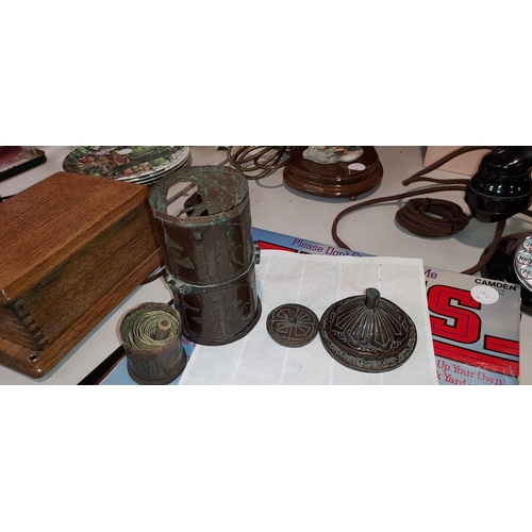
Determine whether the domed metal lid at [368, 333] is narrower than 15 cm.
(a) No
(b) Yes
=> (b) Yes
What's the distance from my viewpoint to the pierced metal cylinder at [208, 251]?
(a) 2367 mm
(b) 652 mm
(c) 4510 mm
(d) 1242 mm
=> (b) 652 mm
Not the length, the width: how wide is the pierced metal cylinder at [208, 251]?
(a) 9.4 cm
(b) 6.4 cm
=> (a) 9.4 cm
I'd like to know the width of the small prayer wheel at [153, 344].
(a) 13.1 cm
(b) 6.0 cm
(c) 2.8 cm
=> (b) 6.0 cm
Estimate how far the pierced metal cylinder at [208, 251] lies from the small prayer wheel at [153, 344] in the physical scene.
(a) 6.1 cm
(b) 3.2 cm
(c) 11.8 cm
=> (c) 11.8 cm
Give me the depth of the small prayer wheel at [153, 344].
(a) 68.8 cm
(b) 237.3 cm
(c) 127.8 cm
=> (a) 68.8 cm
